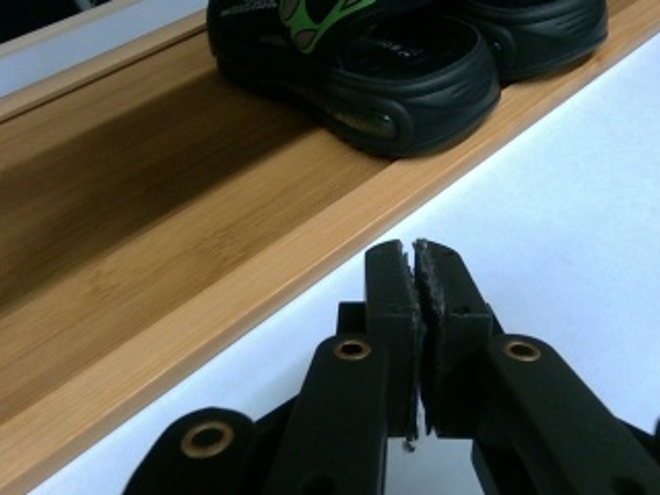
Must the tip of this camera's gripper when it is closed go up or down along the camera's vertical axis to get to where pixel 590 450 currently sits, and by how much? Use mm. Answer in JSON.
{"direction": "down", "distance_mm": 17}

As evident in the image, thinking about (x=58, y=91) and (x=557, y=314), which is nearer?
(x=557, y=314)

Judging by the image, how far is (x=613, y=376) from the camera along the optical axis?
0.129m

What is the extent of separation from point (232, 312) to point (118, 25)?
29.2 cm

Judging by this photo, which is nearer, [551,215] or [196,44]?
[551,215]

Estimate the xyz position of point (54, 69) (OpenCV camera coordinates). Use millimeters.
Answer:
(-184, -120, 314)

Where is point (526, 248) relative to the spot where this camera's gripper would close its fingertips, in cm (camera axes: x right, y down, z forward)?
(5.3, -0.6, 5.0)

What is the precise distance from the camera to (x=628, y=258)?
0.151 metres

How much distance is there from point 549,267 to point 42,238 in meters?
0.207

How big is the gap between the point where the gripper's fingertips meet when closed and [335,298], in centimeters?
5.6

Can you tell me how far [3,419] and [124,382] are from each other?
4.0 cm

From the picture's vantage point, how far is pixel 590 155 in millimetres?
183

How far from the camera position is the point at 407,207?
177 mm

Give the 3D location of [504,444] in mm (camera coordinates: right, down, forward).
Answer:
(25, 29, 62)

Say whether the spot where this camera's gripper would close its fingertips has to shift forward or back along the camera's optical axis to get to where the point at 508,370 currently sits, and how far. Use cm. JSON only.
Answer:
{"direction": "back", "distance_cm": 4.8}

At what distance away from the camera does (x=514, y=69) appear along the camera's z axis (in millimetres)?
196

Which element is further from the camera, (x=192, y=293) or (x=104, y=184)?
(x=104, y=184)

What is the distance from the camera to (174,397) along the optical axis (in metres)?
0.150

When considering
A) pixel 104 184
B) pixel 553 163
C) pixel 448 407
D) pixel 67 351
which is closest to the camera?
pixel 448 407

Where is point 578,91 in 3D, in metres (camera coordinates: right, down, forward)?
(0.122, -0.077, 0.209)

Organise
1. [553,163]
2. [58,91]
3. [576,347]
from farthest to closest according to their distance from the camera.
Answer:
[58,91] → [553,163] → [576,347]

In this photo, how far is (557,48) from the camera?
7.44 inches

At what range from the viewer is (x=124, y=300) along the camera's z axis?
0.172m

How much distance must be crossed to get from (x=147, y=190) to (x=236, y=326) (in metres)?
0.089

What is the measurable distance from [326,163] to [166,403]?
113 mm

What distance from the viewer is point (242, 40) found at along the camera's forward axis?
226 mm

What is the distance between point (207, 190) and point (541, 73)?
16.1 cm
